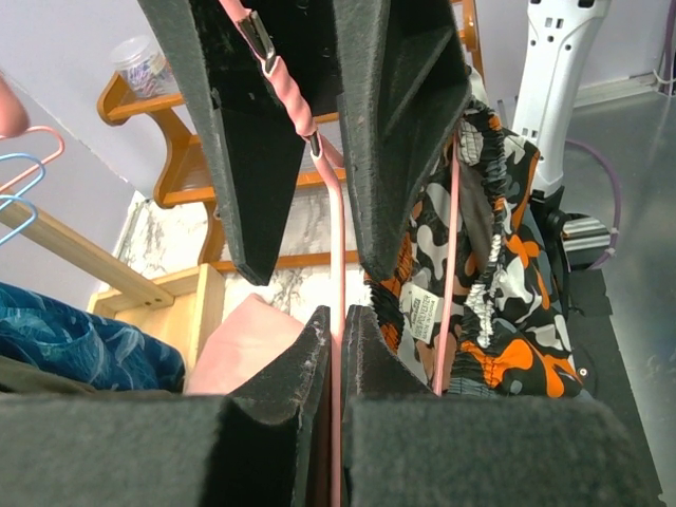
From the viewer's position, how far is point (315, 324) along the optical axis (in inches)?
4.80

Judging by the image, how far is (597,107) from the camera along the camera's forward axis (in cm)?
70.9

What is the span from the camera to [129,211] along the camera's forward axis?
1009 mm

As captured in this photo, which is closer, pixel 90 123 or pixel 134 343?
pixel 134 343

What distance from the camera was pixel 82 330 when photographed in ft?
1.545

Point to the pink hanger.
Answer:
[338,254]

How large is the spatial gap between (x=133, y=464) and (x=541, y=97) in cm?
50.3

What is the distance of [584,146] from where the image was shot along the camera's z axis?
671mm

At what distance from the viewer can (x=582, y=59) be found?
1.379 ft

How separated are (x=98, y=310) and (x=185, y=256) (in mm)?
170

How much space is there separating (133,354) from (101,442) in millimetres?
561

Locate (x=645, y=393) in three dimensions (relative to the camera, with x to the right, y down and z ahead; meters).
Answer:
(0.341, 0.155, 0.478)

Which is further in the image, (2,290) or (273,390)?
(2,290)

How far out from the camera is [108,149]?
0.953 metres

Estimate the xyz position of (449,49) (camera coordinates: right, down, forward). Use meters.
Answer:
(0.035, -0.064, 0.142)

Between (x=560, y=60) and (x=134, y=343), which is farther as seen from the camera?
(x=134, y=343)

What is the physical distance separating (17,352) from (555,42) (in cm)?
55.8

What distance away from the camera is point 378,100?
0.376 feet
